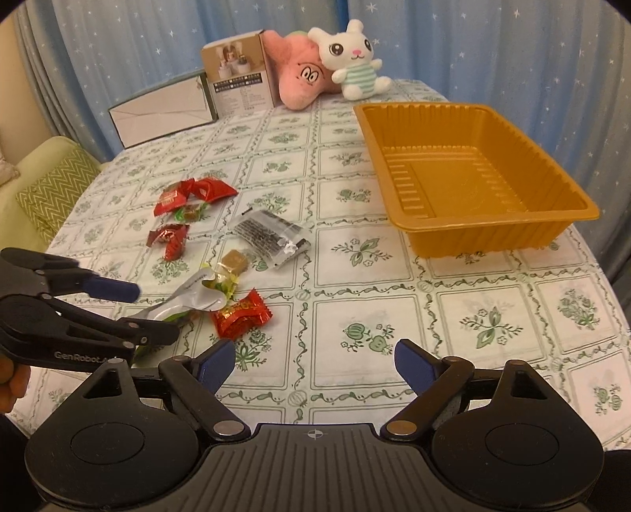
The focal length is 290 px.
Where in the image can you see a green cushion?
(55, 193)

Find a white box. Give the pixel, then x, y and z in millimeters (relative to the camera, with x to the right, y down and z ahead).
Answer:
[162, 114], at (-349, -364, 544)

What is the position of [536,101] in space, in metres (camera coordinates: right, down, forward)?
(0.644, -0.497, 0.562)

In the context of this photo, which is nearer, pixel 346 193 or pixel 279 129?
pixel 346 193

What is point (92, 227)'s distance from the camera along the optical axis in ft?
1.263

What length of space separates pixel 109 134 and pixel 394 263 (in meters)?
1.470

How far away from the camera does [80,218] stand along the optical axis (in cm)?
41.3

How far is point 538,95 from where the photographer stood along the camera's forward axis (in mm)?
544

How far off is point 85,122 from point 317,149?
1.377 metres

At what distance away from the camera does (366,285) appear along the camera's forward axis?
0.242 meters

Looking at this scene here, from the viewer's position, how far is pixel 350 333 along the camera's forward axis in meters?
0.216

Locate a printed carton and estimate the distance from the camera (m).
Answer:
(241, 79), 0.517 m

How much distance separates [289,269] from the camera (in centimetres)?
26.5

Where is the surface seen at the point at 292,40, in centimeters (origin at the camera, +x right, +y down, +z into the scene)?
(-4.6, -49.4, 48.4)

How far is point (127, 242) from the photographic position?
33.8 cm

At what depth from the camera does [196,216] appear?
13.12 inches

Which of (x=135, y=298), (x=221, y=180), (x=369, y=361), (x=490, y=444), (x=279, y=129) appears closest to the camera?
(x=490, y=444)

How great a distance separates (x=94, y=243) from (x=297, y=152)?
0.338 metres

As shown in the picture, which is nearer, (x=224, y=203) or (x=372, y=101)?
(x=224, y=203)

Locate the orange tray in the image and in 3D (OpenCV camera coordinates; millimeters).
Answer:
[493, 236], at (151, -30, 215)

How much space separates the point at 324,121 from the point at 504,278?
39.3 centimetres
